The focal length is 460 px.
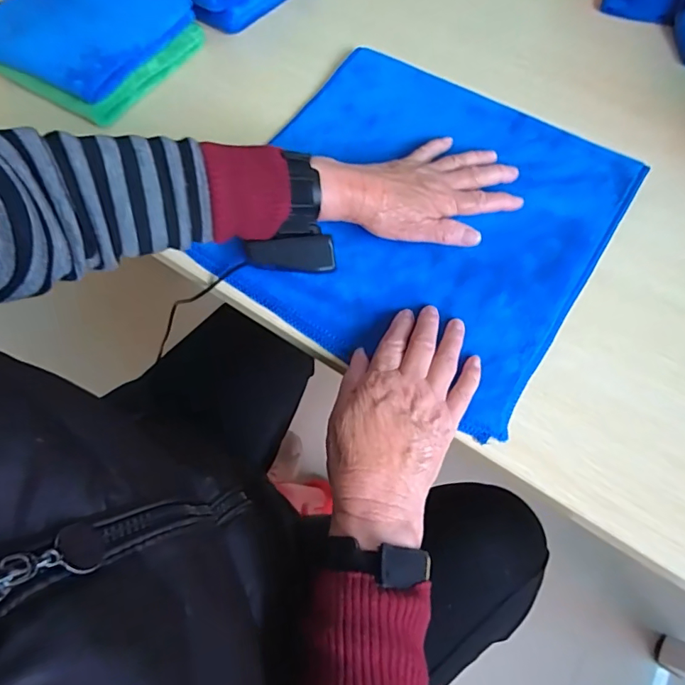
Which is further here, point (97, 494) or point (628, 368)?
point (628, 368)

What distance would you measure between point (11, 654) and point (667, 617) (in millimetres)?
1212

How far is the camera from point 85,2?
1.609ft

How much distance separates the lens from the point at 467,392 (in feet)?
1.081

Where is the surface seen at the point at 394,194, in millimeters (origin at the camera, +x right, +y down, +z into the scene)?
(43, -122, 369)

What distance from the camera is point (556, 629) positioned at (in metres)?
1.046

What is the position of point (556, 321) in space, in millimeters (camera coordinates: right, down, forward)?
(175, -18, 367)

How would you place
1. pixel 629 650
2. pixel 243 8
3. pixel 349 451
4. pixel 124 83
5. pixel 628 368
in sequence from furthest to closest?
pixel 629 650 → pixel 243 8 → pixel 124 83 → pixel 628 368 → pixel 349 451

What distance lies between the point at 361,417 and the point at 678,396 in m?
0.251

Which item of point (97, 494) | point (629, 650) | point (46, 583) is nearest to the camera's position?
point (46, 583)

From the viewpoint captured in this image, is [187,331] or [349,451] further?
[187,331]

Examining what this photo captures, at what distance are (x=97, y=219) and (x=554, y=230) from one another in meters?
0.364

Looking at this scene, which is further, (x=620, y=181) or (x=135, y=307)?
(x=135, y=307)

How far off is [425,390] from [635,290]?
0.720ft

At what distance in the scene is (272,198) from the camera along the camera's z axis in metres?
0.343

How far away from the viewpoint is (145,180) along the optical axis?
301mm

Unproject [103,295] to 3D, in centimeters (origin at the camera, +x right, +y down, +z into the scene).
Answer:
(-27.3, -5.6, 54.2)

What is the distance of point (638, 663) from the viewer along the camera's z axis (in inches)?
36.83

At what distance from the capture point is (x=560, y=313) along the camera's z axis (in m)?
0.370

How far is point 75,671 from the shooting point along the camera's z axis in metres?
0.130

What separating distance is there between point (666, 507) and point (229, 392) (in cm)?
49.1

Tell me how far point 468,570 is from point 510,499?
0.311 ft

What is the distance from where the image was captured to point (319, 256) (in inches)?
14.55
